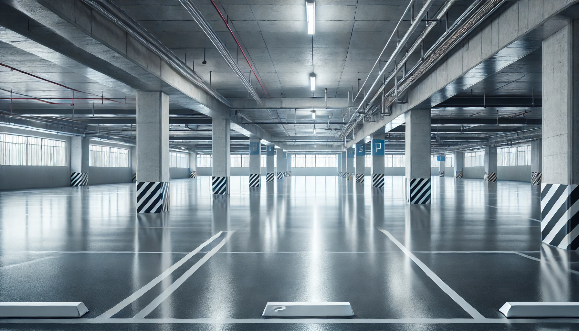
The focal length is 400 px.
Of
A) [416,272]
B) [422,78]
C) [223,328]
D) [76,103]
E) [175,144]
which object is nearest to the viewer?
[223,328]

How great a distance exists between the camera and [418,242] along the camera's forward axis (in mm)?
9039

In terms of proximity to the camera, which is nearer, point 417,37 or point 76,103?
point 417,37

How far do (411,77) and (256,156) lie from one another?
78.4 feet

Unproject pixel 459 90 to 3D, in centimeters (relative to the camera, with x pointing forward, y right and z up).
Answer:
(1395, 594, 263)

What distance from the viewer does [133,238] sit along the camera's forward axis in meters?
9.62

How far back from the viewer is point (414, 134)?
18.4 metres

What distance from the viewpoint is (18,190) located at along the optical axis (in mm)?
30203

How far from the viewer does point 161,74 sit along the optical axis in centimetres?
1301

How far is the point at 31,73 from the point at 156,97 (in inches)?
206

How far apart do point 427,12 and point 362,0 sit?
1.56 meters

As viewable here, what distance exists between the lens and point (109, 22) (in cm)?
960

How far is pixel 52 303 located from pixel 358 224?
868 cm

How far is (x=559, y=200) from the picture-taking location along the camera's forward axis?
8281mm

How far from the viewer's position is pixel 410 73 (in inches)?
544

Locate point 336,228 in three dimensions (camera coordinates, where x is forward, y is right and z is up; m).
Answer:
(11.09, 1.31, -1.74)

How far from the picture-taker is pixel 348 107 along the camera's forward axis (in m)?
20.6

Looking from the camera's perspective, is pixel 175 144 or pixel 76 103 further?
pixel 175 144

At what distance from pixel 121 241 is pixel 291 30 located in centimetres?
727

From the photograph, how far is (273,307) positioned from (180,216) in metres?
10.0

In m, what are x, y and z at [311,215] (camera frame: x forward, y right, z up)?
(14.16, 0.79, -1.76)

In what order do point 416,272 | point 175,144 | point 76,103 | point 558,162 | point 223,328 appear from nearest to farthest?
point 223,328
point 416,272
point 558,162
point 76,103
point 175,144

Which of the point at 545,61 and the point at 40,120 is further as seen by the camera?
the point at 40,120
